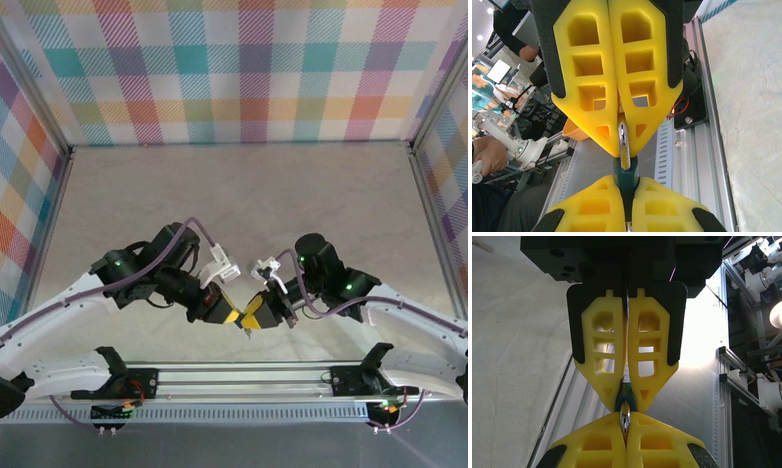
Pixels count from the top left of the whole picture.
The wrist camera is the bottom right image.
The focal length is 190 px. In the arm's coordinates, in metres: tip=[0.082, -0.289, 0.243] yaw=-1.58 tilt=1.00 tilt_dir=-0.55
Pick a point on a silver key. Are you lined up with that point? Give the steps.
Silver key: pixel (625, 419)
Spot straight below the gripper: (521, 423)
Error right in the picture ≈ -0.008 m (as if seen from straight overhead; perspective puts the point's pixel right of the landing spot)
Error up in the picture ≈ 0.003 m
Picture right, in the arm's axes = (cos(yaw), sin(yaw)) = (cos(-1.58), sin(-1.58)) = (-0.009, -1.000)
Picture up, in the arm's axes = (-sin(yaw), cos(yaw)) = (1.000, -0.009)
Move = error right × picture right + error up × picture up = -0.008 × (-0.009, -1.000) + 0.003 × (1.000, -0.009) = (0.003, 0.008) m
New position = tip + move = (0.082, -0.289) + (0.003, 0.008) = (0.085, -0.281) m
Distance to move = √(0.003² + 0.008²) = 0.009 m
Lined up (within 0.02 m)? 0.009 < 0.02, so yes
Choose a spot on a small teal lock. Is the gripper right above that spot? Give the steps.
Small teal lock: pixel (626, 394)
Spot straight below the gripper: (521, 423)
Error right in the picture ≈ -0.001 m
Error up in the picture ≈ 0.015 m
Picture right, in the arm's axes = (cos(yaw), sin(yaw)) = (cos(-1.58), sin(-1.58)) = (-0.009, -1.000)
Picture up, in the arm's axes = (-sin(yaw), cos(yaw)) = (1.000, -0.009)
Move = error right × picture right + error up × picture up = -0.001 × (-0.009, -1.000) + 0.015 × (1.000, -0.009) = (0.015, 0.001) m
New position = tip + move = (0.082, -0.289) + (0.015, 0.001) = (0.097, -0.288) m
Distance to move = √(0.015² + 0.001²) = 0.015 m
Lined up (within 0.02 m)? 0.015 < 0.02, so yes
